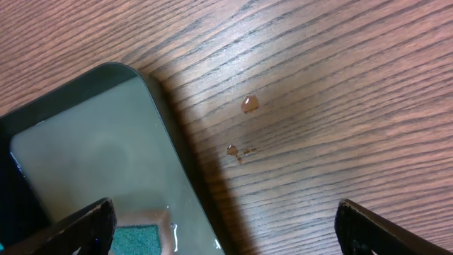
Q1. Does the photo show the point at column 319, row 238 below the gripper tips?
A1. Yes.

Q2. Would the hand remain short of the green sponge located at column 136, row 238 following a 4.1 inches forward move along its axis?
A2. no

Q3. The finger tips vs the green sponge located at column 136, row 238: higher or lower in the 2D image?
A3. The finger tips are higher in the 2D image.

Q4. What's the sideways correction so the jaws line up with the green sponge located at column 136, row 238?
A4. Close to 75 millimetres left.

